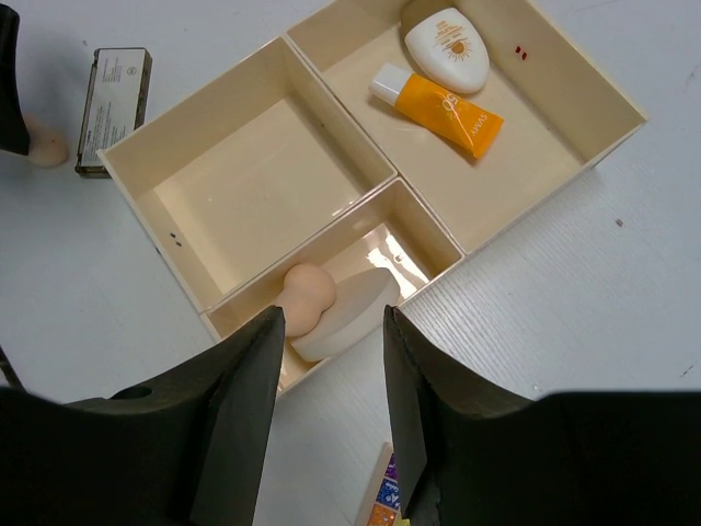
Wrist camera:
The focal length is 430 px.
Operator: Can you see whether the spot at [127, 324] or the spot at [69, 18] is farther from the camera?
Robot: The spot at [69, 18]
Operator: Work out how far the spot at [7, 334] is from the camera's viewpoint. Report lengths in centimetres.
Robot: 36.3 centimeters
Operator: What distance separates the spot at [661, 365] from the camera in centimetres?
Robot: 33.4 centimeters
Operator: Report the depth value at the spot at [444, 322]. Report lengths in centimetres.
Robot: 34.9 centimeters
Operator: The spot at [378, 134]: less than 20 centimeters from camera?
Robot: No
